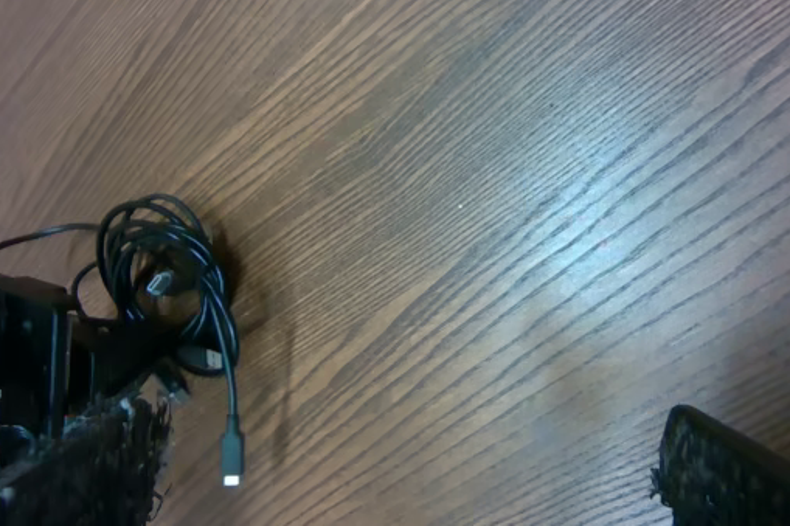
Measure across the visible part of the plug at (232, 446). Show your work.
Real size ≈ 4.1 cm
Endpoints: (232, 416), (232, 486)
Size in pixels = 486 - 416 = 70 px
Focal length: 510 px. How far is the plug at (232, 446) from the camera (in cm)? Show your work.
Distance from the camera = focal length × real size / size in pixels = 510 × 4.1 / 70 = 29.9 cm
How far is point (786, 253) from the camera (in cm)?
20.2
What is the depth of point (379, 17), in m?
0.294
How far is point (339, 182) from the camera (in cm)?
29.9
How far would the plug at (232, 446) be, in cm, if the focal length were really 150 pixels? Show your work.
Distance from the camera = focal length × real size / size in pixels = 150 × 4.1 / 70 = 8.8 cm
